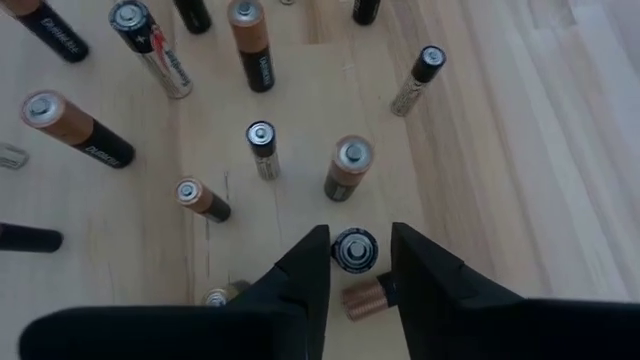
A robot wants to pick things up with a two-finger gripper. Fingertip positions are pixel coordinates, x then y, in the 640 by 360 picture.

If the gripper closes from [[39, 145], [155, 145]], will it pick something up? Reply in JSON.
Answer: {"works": true}

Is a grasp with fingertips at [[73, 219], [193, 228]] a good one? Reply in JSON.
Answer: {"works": false, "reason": "misses"}

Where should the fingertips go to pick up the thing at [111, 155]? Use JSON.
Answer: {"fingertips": [[68, 178], [127, 108]]}

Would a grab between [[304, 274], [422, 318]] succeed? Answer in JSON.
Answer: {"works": true}

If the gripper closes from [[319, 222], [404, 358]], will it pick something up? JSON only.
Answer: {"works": false, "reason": "blocked"}

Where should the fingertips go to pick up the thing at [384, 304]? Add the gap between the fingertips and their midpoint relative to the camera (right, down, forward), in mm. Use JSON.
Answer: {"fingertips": [[348, 258], [381, 339]], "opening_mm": 36, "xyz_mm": [18, 50, 141]}

